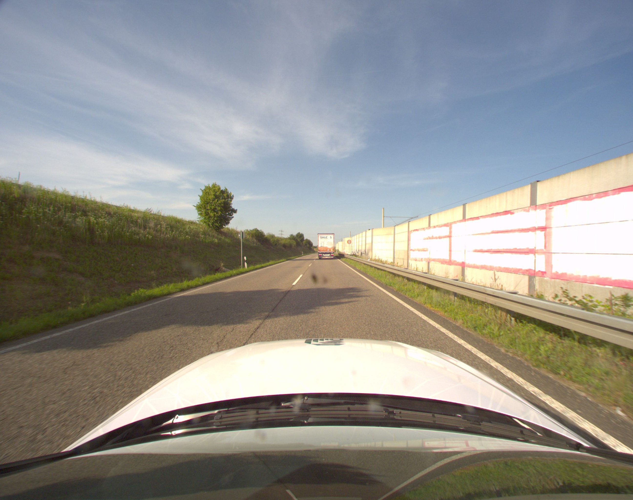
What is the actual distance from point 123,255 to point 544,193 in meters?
19.2

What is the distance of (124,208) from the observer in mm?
17526

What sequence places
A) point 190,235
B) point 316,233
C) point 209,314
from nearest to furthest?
point 209,314 → point 190,235 → point 316,233

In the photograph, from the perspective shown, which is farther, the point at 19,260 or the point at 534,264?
the point at 534,264

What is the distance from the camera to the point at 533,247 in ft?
33.6

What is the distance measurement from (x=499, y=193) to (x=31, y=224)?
21.3m

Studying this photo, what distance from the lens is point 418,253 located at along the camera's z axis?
22.7 m

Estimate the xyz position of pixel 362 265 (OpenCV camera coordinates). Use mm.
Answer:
(3703, 1461, 20907)

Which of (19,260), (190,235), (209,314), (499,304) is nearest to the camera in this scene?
(499,304)

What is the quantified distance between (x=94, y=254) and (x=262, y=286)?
762 centimetres

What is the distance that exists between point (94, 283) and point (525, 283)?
58.1 feet

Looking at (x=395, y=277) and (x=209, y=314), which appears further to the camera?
(x=395, y=277)

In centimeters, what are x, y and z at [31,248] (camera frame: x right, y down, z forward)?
(-1048, -2, 857)

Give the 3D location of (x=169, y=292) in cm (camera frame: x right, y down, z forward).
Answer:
(-528, 153, 828)

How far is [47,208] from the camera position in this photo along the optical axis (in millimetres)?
11261

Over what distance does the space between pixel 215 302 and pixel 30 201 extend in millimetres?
12170

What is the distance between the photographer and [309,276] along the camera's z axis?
45.2ft

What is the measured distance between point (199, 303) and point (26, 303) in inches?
182

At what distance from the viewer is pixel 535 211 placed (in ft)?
33.3

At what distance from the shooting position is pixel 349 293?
8216 mm

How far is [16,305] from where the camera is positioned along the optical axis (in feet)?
20.7

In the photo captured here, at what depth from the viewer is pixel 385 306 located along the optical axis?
6301mm

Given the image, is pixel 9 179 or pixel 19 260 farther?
pixel 9 179
